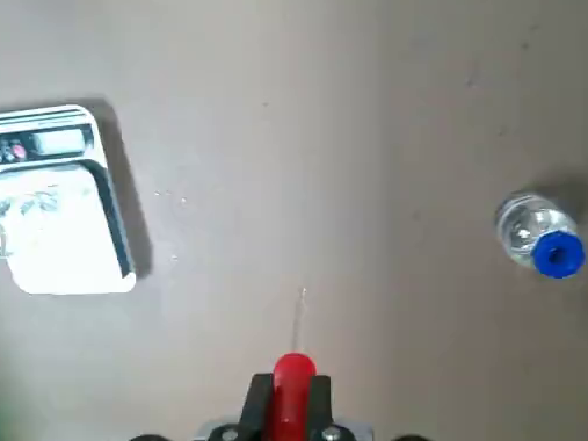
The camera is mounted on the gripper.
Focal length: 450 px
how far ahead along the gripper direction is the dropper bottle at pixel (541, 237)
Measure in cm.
About 19.5 cm along the axis.

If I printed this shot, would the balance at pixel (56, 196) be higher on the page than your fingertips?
Yes.

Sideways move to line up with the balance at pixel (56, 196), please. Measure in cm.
Looks like 26.6 cm to the left.

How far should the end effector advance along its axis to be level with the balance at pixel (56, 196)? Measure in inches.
About 12.5 in along the axis.

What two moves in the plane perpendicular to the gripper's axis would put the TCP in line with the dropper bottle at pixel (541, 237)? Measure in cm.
Move 18.0 cm to the right and 3.3 cm up.

